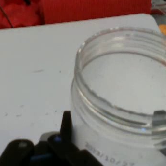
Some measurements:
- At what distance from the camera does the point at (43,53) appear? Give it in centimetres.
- 68.9cm
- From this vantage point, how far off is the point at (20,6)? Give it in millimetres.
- 914mm
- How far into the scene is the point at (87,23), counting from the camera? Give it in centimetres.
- 75.8cm
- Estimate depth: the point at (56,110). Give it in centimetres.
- 57.7cm
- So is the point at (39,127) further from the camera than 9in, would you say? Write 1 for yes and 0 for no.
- 1
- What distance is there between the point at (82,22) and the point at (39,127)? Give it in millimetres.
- 330mm
